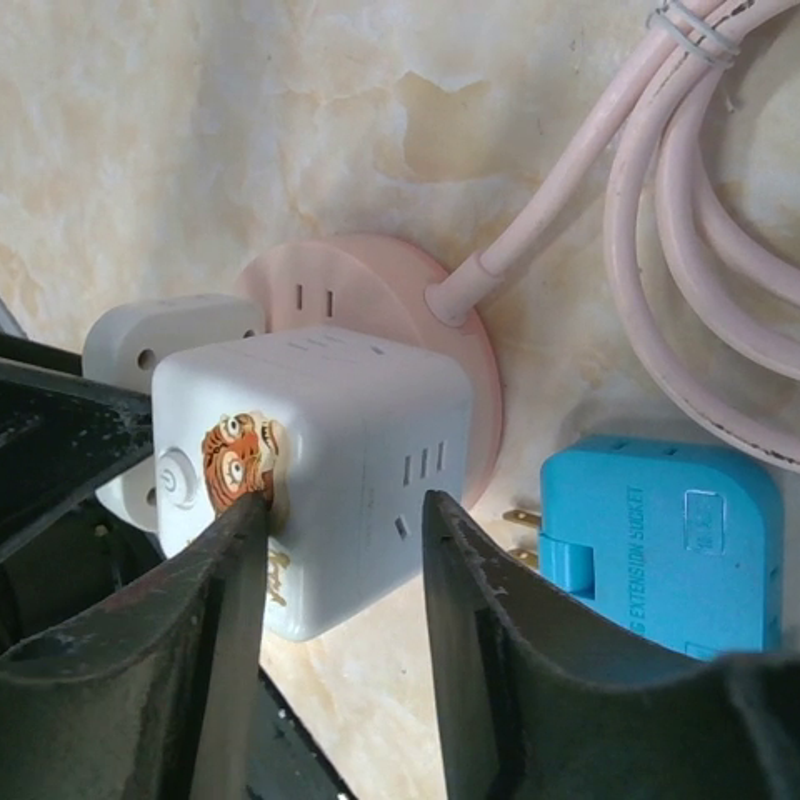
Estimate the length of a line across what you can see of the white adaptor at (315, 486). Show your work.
Physical size ≈ 7.2 cm
Edges: (309, 327), (321, 632)
Size in the image = √((321 − 309)² + (632 − 327)²) = 305 px
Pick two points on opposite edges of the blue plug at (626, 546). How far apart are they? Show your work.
Physical size ≈ 5.6 cm
Edges: (538, 542), (780, 554)
Size in the image = √((780 − 538)² + (554 − 542)²) = 242 px
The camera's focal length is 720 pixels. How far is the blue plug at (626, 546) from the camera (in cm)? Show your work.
Distance from the camera = focal length × physical size / size in the image = 720 × 5.6 / 242 = 16.7 cm
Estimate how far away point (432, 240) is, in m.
0.213
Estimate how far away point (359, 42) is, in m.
0.215
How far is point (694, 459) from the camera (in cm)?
16.3
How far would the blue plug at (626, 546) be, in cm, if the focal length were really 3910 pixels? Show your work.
Distance from the camera = focal length × physical size / size in the image = 3910 × 5.6 / 242 = 90.5 cm
